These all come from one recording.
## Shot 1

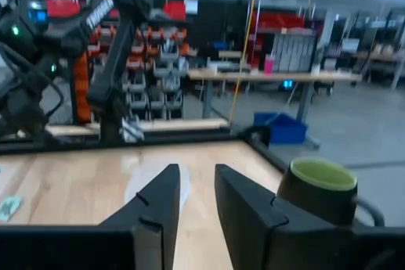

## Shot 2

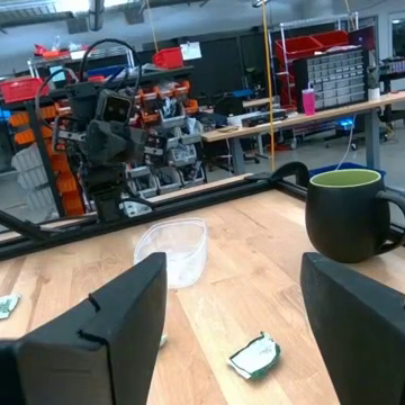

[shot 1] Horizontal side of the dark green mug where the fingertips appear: left
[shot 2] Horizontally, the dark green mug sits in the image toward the right.
